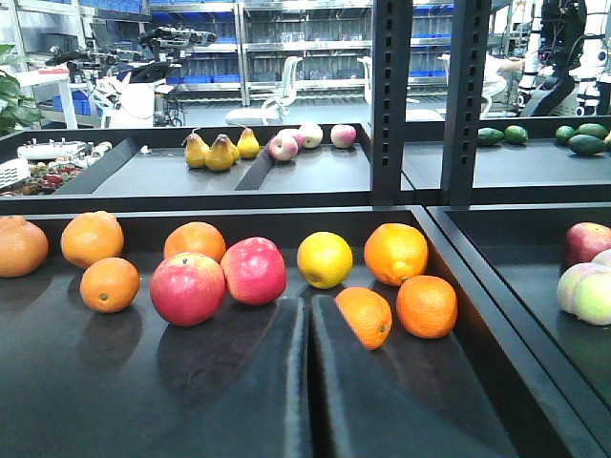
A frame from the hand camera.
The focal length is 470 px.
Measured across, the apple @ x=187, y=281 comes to 0.09 metres.
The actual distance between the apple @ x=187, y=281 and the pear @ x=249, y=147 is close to 0.94 metres.
